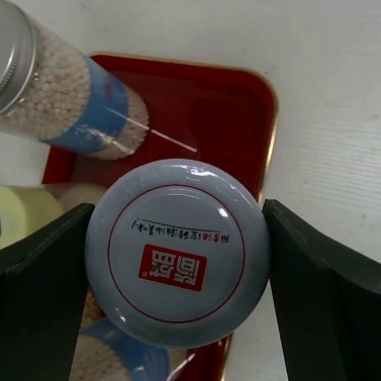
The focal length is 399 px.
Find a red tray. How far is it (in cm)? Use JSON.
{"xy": [222, 105], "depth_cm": 29.2}
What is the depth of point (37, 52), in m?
0.177
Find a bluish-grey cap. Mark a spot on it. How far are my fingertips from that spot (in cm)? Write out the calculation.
Where the fingertips would meet: pixel (179, 210), depth ≈ 14.9 cm
Bluish-grey cap: pixel (176, 251), depth ≈ 12.5 cm
Forward = object depth − fingertip depth = 12.5 − 14.9 = -2.4 cm
Right of the fingertips ≈ 0.0 cm
Down from the fingertips ≈ 1.0 cm
Total distance = √(forward² + right² + down²) = √((-2.4)² + 0.0² + 1.0²) = 2.6 cm
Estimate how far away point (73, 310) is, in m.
0.117
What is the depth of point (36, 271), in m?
0.091
